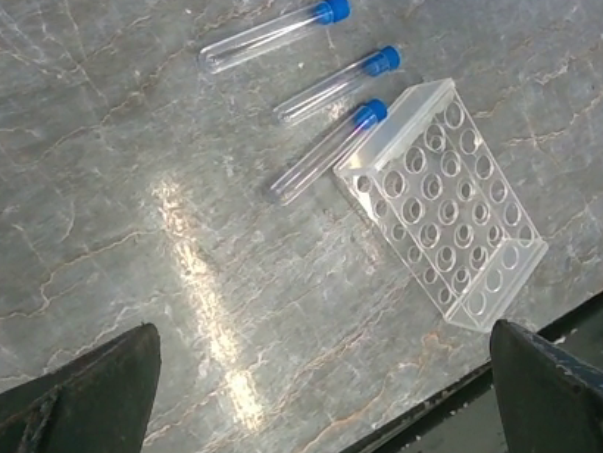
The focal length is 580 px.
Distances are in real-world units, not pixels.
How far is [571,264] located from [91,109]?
355 millimetres

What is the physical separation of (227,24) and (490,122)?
0.19 m

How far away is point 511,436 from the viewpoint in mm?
127

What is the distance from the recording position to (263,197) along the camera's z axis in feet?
0.99

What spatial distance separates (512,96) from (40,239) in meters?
0.30

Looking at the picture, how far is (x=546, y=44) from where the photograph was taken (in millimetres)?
405

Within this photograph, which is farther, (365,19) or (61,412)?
(365,19)

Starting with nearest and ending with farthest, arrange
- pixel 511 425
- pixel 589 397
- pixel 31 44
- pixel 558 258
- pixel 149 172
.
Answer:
pixel 589 397, pixel 511 425, pixel 31 44, pixel 149 172, pixel 558 258

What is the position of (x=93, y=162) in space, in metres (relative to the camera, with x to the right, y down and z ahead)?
(-0.092, -0.028, 0.261)

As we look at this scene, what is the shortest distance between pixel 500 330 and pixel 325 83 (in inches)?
8.17

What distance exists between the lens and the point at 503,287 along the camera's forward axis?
34.9cm

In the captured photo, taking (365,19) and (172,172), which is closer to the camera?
(172,172)

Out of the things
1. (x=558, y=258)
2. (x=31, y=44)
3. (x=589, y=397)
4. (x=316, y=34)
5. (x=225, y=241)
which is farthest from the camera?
(x=558, y=258)

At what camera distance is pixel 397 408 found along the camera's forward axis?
0.35 m

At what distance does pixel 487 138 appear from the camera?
0.38m

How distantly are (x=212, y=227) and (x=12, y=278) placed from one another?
0.299ft

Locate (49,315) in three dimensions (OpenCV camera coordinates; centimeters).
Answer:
(-11.0, 3.9, 25.4)

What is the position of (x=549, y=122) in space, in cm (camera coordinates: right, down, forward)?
(17.8, -7.5, 41.0)

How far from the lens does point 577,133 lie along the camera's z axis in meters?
0.43

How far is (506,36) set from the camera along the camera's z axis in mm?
385

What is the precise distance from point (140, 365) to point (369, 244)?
0.22m

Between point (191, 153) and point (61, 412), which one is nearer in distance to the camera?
point (61, 412)

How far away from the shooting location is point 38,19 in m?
0.25
